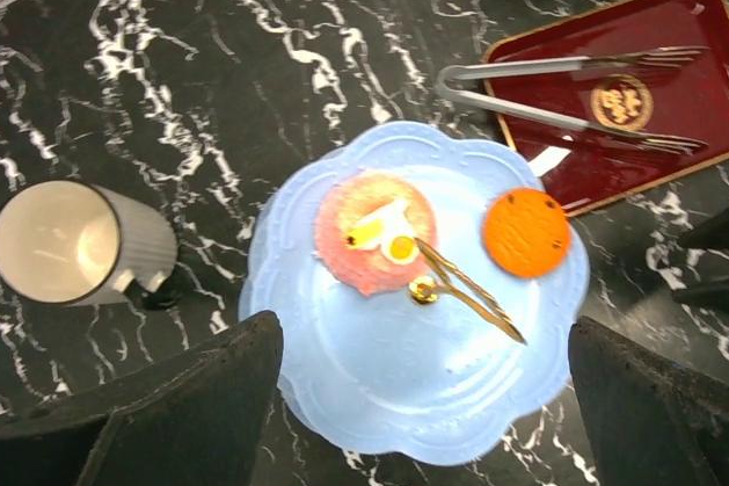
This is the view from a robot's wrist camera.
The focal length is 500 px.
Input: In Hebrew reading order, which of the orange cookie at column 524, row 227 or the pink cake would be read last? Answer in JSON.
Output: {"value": "the pink cake"}
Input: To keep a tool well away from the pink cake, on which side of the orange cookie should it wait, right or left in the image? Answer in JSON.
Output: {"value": "right"}
